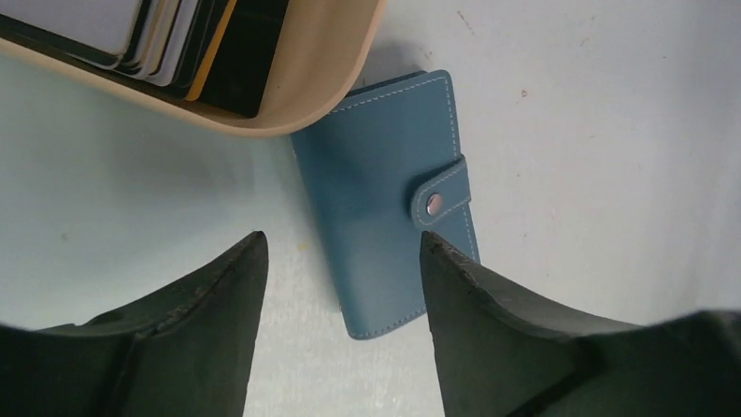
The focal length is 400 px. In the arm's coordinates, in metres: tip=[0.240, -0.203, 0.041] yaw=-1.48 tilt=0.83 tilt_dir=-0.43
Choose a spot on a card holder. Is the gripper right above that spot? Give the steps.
Card holder: at (378, 211)
Spot straight below the gripper: (323, 231)
Offset right in the image: about 0.023 m
Offset up in the image: about 0.007 m
Image right, in the arm's axes = (cos(yaw), sin(yaw)) = (cos(-1.48), sin(-1.48)) = (0.091, -0.996)
Image up, in the arm's axes = (-sin(yaw), cos(yaw)) = (0.996, 0.091)
Move = offset right * image right + offset up * image up = 0.023 * (0.091, -0.996) + 0.007 * (0.996, 0.091) = (0.009, -0.022) m
Target = tip + move = (0.240, -0.203) + (0.009, -0.022) = (0.249, -0.225) m
Length of the move = sqrt(0.009^2 + (-0.022)^2) = 0.024 m
Lined up (within 0.02 m)? 0.024 >= 0.02, so no
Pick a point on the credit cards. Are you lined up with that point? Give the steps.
Credit cards: at (89, 6)
Spot straight below the gripper: (323, 231)
Offset right in the image: about -0.074 m
Offset up in the image: about 0.075 m
Image right, in the arm's axes = (cos(yaw), sin(yaw)) = (cos(-1.48), sin(-1.48)) = (0.091, -0.996)
Image up, in the arm's axes = (-sin(yaw), cos(yaw)) = (0.996, 0.091)
Move = offset right * image right + offset up * image up = -0.074 * (0.091, -0.996) + 0.075 * (0.996, 0.091) = (0.068, 0.081) m
Target = tip + move = (0.240, -0.203) + (0.068, 0.081) = (0.308, -0.122) m
Length of the move = sqrt(0.068^2 + 0.081^2) = 0.106 m
Lined up (within 0.02 m)? 0.106 >= 0.02, so no
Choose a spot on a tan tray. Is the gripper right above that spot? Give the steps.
Tan tray: at (322, 90)
Spot straight below the gripper: (323, 231)
Offset right in the image: about -0.009 m
Offset up in the image: about 0.054 m
Image right, in the arm's axes = (cos(yaw), sin(yaw)) = (cos(-1.48), sin(-1.48)) = (0.091, -0.996)
Image up, in the arm's axes = (-sin(yaw), cos(yaw)) = (0.996, 0.091)
Move = offset right * image right + offset up * image up = -0.009 * (0.091, -0.996) + 0.054 * (0.996, 0.091) = (0.053, 0.014) m
Target = tip + move = (0.240, -0.203) + (0.053, 0.014) = (0.293, -0.189) m
Length of the move = sqrt(0.053^2 + 0.014^2) = 0.055 m
Lined up (within 0.02 m)? 0.055 >= 0.02, so no
